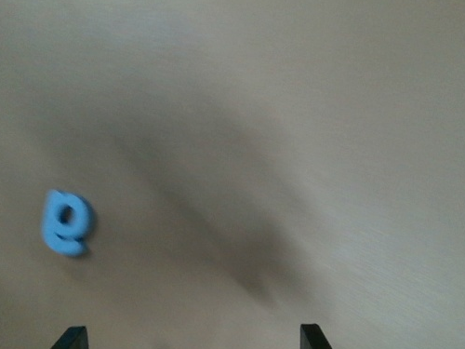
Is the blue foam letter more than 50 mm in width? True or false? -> false
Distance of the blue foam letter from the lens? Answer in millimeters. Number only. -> 200
